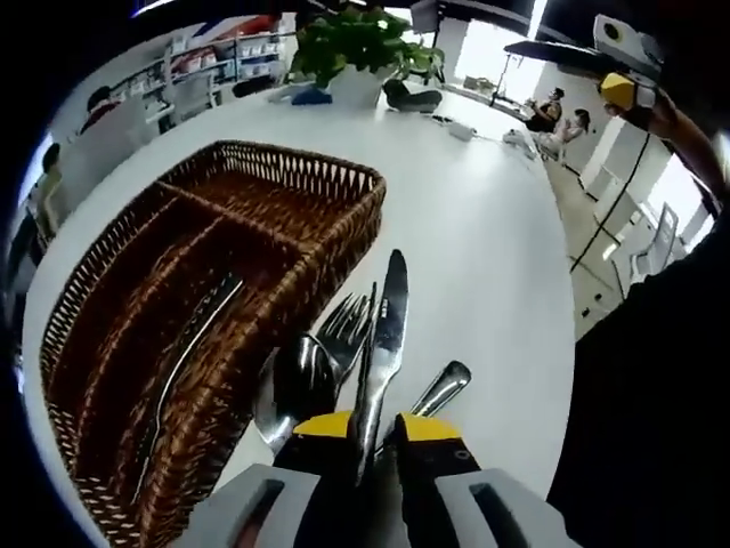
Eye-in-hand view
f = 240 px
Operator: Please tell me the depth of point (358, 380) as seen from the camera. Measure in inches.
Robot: 5 inches
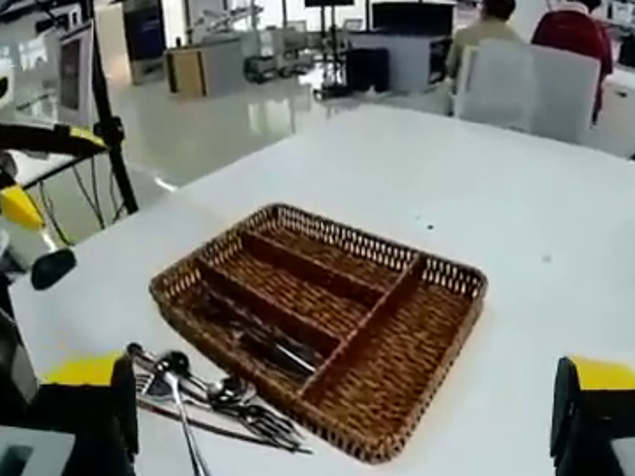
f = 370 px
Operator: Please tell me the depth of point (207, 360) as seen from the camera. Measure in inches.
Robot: 16 inches
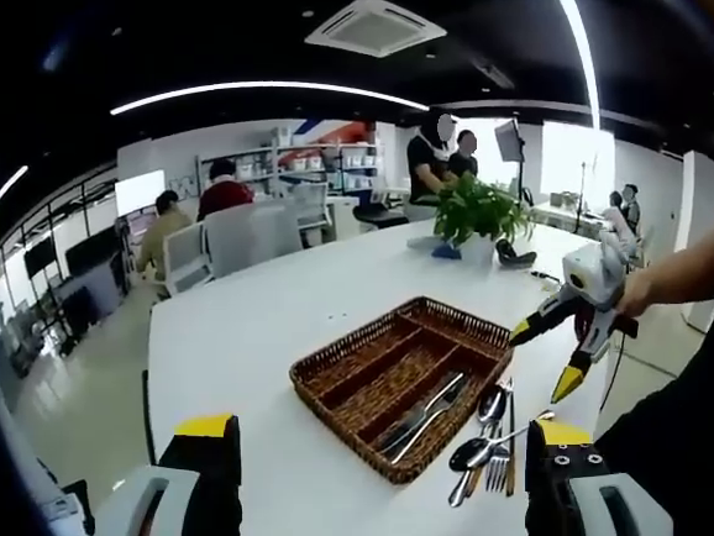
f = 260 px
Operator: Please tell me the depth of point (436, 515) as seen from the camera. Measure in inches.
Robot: 7 inches
